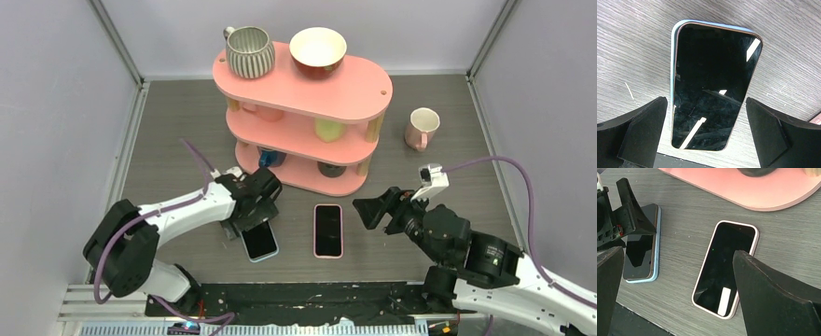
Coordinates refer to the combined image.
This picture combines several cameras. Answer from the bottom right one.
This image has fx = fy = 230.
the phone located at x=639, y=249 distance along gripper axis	18.5 cm
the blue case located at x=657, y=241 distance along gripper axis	19.4 cm
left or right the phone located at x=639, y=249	left
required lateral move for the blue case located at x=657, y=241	left
